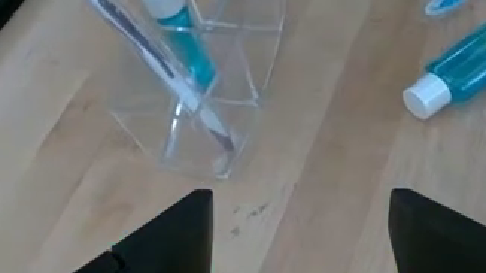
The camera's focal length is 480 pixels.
Prompt: Please indicate whether the toothbrush at <109, 5> is to the left or right of the robot's gripper in the image.
Response: left

Prompt: To steer the gripper toward the toothbrush at <109, 5>, which vertical direction in the image is correct?
Response: up

Prompt: Looking at this image, is the gripper to the left of the blue toothpaste tube at <179, 38>?
Response: No

